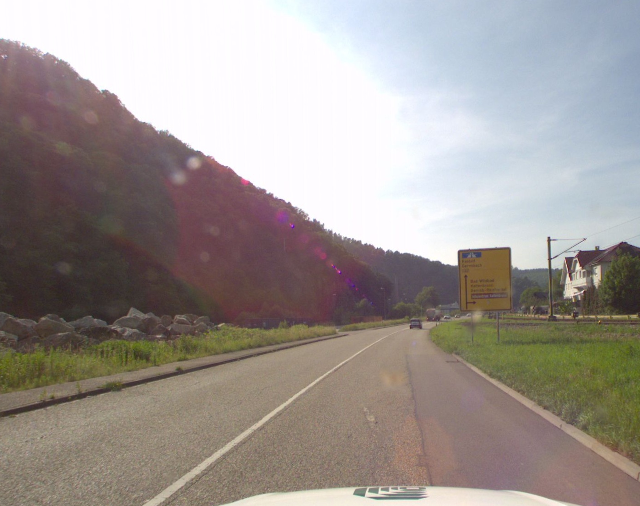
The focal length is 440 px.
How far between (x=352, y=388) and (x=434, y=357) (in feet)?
30.2

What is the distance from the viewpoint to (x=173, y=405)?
8.42 m

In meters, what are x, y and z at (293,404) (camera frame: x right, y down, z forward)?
(-0.46, 2.77, 8.10)

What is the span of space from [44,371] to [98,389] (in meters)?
2.89

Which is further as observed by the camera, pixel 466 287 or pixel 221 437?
pixel 466 287

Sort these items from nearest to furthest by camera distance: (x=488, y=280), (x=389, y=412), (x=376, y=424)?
(x=376, y=424) → (x=389, y=412) → (x=488, y=280)

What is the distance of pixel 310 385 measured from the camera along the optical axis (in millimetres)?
10444

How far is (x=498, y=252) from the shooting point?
67.0ft

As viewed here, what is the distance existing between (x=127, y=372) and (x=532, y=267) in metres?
16.8

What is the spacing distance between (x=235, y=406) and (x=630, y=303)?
5389cm

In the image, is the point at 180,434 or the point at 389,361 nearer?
the point at 180,434

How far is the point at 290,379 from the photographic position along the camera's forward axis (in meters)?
11.8

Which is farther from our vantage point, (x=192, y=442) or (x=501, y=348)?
(x=501, y=348)

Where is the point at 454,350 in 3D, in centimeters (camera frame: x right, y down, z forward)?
(598, 420, 1849)

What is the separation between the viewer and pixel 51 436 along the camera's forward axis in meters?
6.33

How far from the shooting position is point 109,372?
42.2 ft

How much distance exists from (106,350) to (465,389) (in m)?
11.1

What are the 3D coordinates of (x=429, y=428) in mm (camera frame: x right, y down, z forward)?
(1565, 2451, 5897)

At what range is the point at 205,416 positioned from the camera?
7.40m

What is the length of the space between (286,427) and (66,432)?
3.00m

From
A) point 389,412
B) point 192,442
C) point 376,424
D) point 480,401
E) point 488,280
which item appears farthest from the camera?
point 488,280

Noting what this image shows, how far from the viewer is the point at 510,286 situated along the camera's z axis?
20.0m

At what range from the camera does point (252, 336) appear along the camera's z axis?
26270mm
